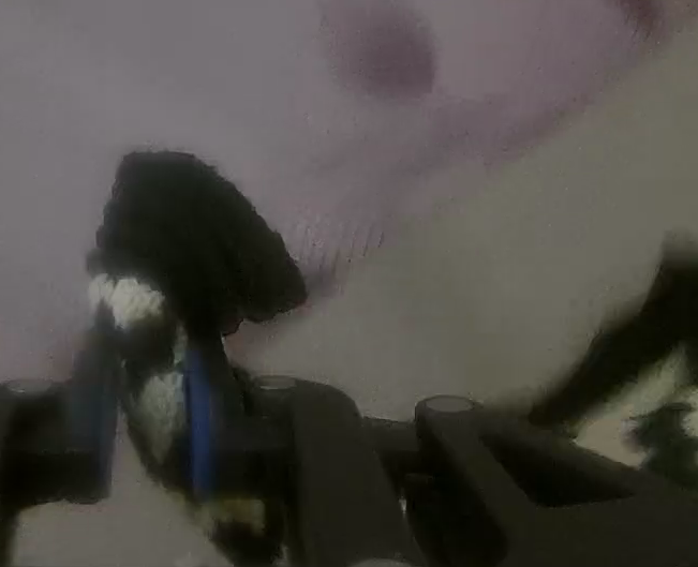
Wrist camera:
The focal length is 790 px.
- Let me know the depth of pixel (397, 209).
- about 18.8 inches
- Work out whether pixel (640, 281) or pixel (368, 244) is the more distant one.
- pixel (368, 244)
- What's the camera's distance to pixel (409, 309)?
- about 16.8 inches
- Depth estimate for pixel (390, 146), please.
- about 17.9 inches
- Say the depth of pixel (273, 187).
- about 18.0 inches
